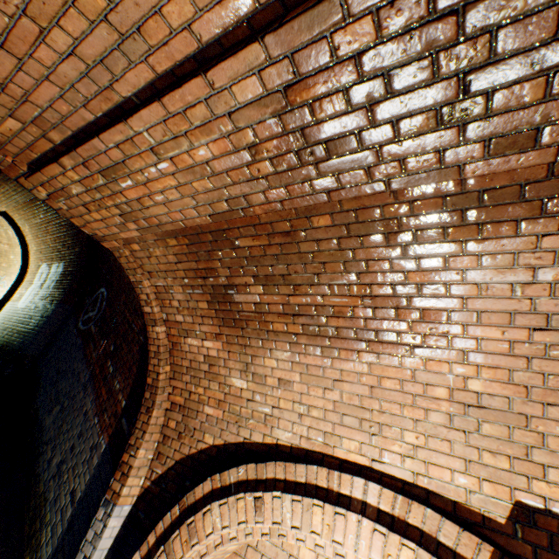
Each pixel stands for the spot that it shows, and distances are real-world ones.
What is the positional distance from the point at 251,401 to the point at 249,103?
2.57 meters

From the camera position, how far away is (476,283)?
5.34 ft

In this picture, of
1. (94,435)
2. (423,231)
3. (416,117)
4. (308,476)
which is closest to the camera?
(416,117)

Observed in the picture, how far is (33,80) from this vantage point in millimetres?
1538

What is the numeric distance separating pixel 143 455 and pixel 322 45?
4035mm

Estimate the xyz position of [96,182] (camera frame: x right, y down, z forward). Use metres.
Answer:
(-1.38, -0.74, 2.12)

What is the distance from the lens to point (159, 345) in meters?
3.48

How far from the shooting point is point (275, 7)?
1.04 meters

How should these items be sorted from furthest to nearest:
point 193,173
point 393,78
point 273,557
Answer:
point 273,557
point 193,173
point 393,78

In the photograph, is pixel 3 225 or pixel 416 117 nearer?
pixel 416 117

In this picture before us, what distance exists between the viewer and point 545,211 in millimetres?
1312

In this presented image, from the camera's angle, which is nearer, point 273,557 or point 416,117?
point 416,117

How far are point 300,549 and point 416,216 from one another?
2840 mm

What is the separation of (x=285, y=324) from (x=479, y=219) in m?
1.61

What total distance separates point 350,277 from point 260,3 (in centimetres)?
151

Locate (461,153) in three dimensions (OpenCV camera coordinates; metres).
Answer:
(0.76, -0.53, 1.17)

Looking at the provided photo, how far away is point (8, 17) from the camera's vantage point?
121cm

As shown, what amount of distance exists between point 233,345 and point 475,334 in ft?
6.90

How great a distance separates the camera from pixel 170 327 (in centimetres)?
345

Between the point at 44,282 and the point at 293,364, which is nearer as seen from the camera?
the point at 293,364

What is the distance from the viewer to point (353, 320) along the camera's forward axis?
2143 mm

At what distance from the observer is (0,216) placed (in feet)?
31.3

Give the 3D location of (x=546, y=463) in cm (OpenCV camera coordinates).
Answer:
(157, 108, 165)
